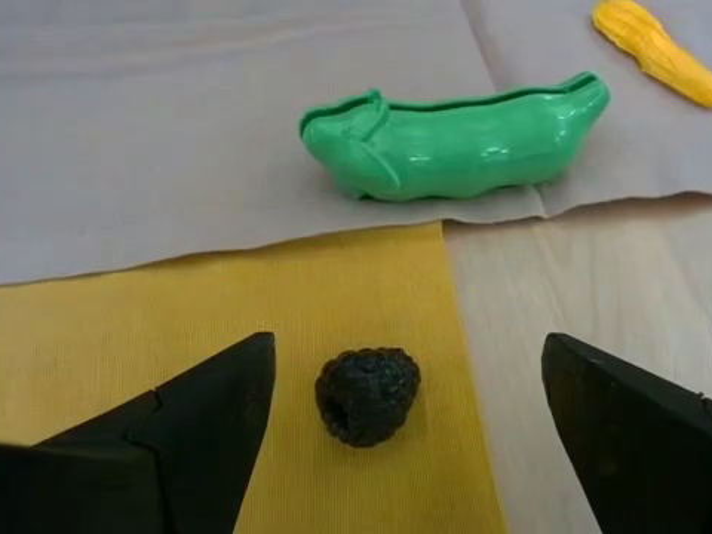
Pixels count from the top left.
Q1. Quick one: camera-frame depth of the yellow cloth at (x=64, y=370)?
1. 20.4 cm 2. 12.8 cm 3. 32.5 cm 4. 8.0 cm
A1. 2. 12.8 cm

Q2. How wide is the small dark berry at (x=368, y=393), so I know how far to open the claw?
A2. 2.5 cm

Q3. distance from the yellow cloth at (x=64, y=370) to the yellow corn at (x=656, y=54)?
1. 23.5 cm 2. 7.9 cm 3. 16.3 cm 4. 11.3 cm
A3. 1. 23.5 cm

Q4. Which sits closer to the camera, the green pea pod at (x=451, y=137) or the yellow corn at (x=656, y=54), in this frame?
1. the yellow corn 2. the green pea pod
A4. 2. the green pea pod

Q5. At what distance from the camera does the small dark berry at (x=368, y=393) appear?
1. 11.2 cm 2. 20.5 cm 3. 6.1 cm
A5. 1. 11.2 cm

